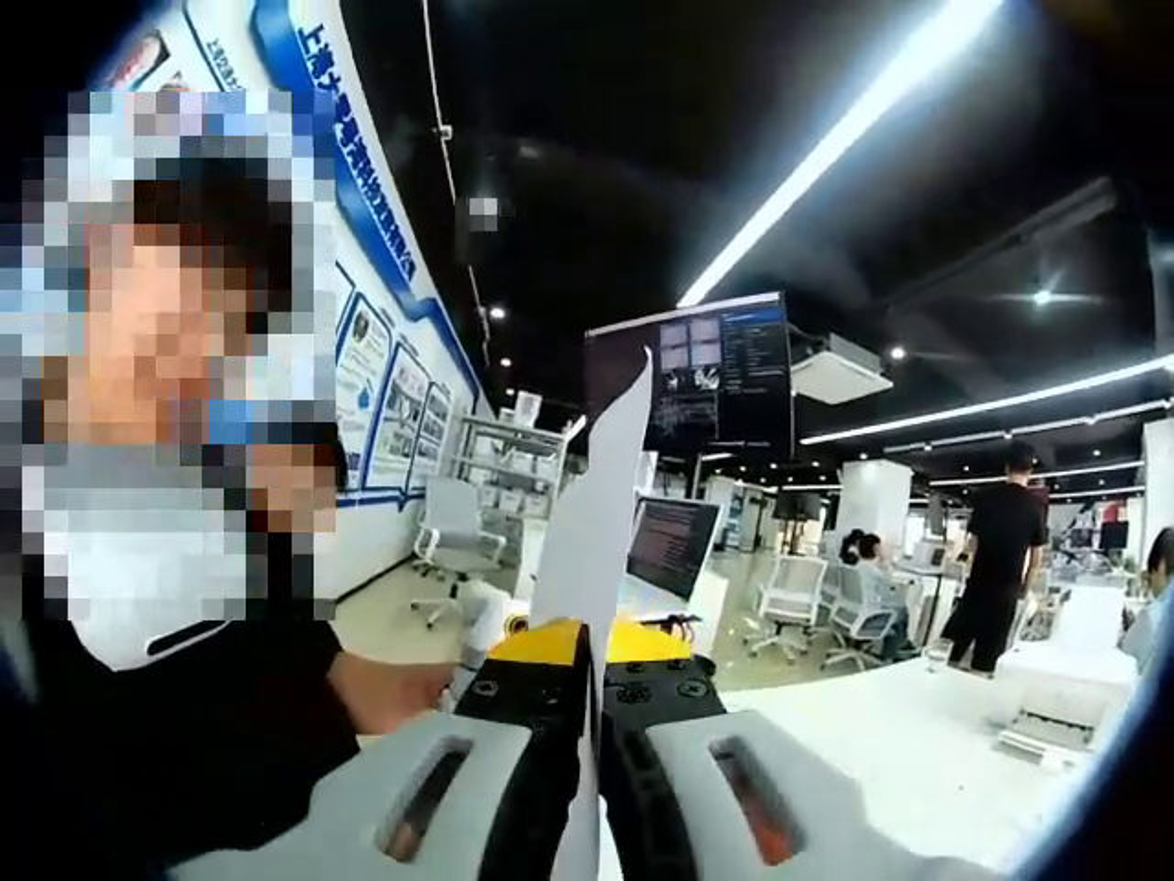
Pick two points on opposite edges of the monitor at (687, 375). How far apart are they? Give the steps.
Physical span ~ 33.5 cm
Opposite edges: (684, 309), (691, 451)
Apparent span = sqrt((691 - 684)**2 + (451 - 309)**2) = 142 px
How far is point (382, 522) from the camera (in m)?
2.757
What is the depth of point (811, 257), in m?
2.085
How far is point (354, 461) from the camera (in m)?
2.125
